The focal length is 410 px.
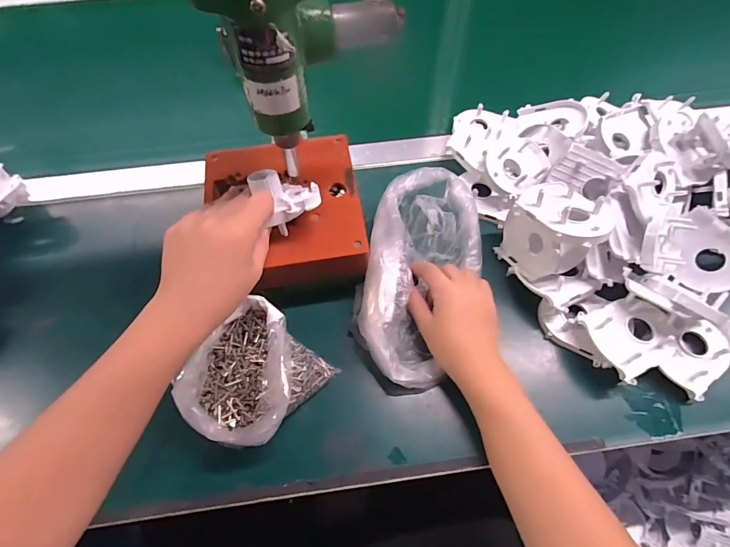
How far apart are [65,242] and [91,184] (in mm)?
127

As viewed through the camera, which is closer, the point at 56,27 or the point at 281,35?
the point at 281,35

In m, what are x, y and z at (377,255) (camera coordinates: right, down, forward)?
(0.012, -0.018, 0.392)

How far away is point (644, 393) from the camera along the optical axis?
0.377m

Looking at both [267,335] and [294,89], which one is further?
[267,335]

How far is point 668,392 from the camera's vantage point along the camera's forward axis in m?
0.377

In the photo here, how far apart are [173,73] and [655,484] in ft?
3.533

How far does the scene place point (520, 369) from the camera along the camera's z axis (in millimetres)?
397

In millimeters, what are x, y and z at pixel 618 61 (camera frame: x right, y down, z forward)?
(562, -471, 902)

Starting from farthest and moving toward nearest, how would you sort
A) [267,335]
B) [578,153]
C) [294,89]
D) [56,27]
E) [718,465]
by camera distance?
[56,27] → [718,465] → [578,153] → [267,335] → [294,89]

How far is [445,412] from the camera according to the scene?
37.7 cm

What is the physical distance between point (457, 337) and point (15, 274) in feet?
1.601

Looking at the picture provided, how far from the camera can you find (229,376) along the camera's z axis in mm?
356

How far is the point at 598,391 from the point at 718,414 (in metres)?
0.098

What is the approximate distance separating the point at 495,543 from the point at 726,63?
0.934 meters

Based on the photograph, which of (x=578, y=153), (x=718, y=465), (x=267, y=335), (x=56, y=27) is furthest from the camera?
(x=56, y=27)

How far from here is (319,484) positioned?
35.1cm

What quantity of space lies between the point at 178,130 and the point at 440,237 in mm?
629

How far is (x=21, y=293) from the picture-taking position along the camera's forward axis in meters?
0.452

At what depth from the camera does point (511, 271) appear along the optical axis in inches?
16.68

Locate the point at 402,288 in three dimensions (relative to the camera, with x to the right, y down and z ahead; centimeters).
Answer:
(3.6, 1.4, 38.5)

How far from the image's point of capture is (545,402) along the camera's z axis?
0.378 metres

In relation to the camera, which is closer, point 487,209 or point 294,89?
point 294,89
